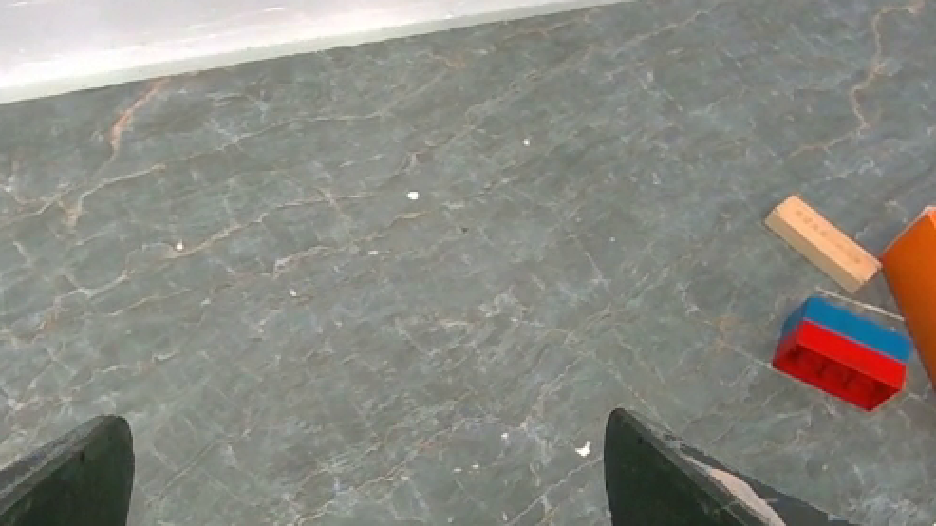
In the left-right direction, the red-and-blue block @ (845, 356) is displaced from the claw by 280 millimetres to the right.
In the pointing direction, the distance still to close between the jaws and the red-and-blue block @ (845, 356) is 211 millimetres.
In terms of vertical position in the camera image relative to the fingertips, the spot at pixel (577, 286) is further up.
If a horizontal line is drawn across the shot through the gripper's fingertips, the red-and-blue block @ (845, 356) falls above it.
